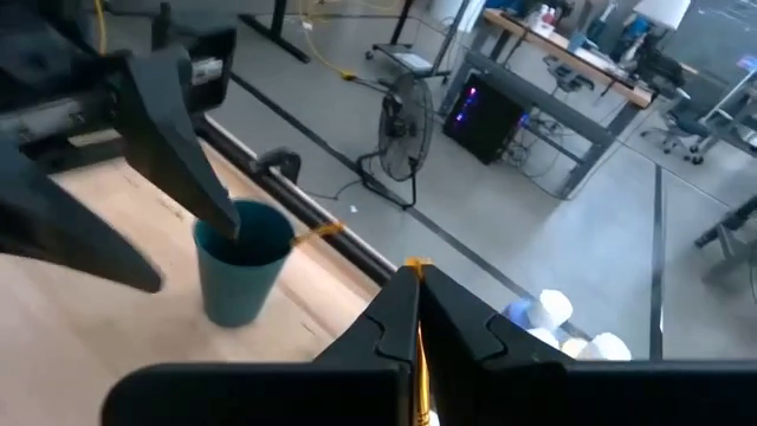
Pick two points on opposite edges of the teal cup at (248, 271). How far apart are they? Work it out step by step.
Physical size ≈ 11.3 cm
Edges: (239, 201), (255, 317)
Size in the image = sqrt((255 - 239)^2 + (317 - 201)^2) = 117 px
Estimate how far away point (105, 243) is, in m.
0.123
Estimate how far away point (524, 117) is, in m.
2.615
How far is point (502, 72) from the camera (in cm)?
264.5
